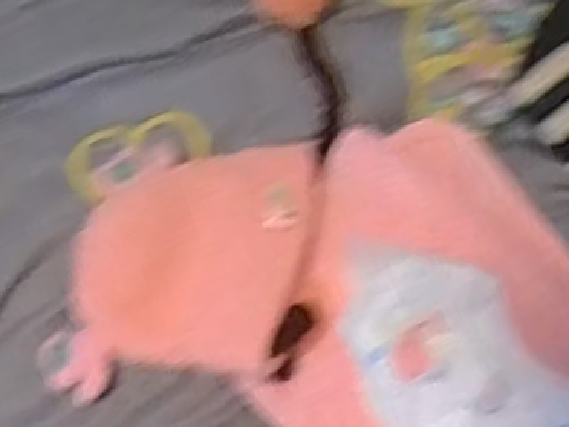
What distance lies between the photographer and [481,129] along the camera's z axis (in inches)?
25.75

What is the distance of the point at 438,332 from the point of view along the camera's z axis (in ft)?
1.869

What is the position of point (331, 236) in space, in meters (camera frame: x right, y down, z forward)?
(0.028, 0.014, 0.620)

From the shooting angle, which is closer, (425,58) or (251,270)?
(251,270)

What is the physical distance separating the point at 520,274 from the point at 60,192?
29.6 cm

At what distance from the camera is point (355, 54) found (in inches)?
26.65

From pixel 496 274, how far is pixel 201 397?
0.194 m

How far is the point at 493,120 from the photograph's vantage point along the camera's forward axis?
25.58 inches

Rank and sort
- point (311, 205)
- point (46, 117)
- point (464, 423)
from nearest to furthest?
point (464, 423) → point (311, 205) → point (46, 117)

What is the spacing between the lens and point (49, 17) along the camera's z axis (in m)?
0.703

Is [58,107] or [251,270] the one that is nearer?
[251,270]

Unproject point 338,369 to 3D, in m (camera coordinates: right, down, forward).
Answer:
(0.032, 0.093, 0.594)

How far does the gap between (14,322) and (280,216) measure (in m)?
0.184

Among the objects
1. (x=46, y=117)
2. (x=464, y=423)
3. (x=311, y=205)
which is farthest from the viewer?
(x=46, y=117)

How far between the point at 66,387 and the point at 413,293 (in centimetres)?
22.0

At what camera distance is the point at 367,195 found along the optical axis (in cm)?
62.6

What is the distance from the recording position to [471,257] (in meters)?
0.596

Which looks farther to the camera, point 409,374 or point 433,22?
point 433,22

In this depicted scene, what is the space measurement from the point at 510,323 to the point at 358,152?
0.466ft

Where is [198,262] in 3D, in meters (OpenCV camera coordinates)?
(-0.053, 0.030, 0.615)

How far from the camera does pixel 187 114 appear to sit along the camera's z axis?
0.682 m

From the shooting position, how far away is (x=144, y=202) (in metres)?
0.641

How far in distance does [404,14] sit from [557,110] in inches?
4.86
